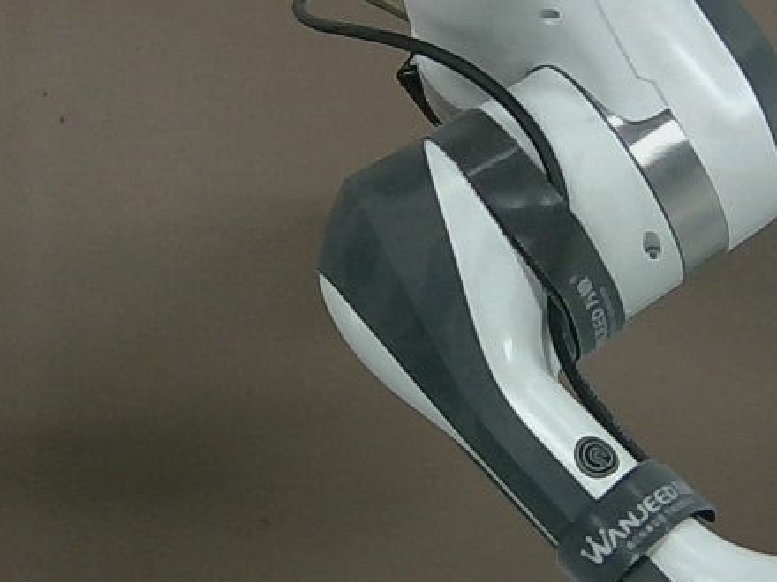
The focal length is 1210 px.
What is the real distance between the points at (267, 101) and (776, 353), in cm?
40.1
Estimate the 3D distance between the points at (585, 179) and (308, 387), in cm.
48.1
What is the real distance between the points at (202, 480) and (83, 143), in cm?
25.2
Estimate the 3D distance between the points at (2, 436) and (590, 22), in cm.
60.7
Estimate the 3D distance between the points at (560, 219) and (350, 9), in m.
0.509
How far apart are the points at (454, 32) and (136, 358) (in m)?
0.495
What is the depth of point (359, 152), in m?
0.856
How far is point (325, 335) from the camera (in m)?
0.847
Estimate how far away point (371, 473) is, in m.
0.841
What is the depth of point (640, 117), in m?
0.407
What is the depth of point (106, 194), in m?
0.854
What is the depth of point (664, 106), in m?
0.408
